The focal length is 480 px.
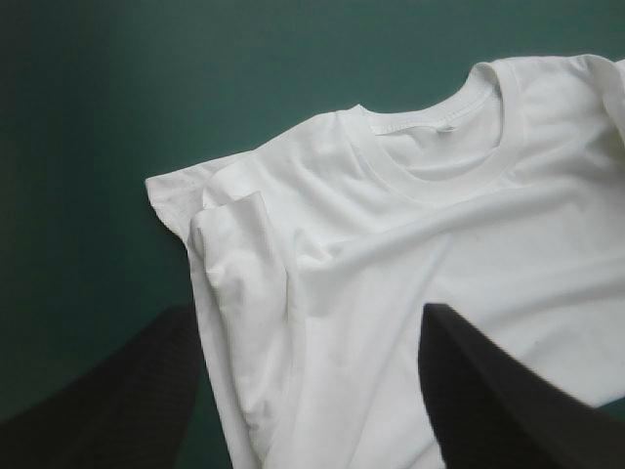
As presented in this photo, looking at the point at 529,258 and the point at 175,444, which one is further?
the point at 529,258

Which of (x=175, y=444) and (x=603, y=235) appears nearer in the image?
(x=175, y=444)

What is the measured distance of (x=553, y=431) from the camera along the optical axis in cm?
6.7

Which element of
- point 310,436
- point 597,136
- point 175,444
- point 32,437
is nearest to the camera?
point 32,437

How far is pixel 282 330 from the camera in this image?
0.371 metres

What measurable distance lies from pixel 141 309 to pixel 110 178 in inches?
4.43

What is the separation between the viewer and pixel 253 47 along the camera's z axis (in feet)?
1.487

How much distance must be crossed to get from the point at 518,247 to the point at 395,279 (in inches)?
4.53

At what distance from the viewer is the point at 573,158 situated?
447mm

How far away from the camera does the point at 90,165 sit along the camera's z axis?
40.5 centimetres

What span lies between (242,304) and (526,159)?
288 millimetres

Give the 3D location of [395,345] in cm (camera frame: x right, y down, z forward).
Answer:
(6.8, 10.7, 38.4)

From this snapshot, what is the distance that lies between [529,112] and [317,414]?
1.079ft

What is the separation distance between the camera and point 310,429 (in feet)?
1.158

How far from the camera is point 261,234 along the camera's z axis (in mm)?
371

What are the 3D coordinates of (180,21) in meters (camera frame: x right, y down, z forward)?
(-0.120, -0.177, 0.454)

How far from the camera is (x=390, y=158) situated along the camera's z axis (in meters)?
0.428
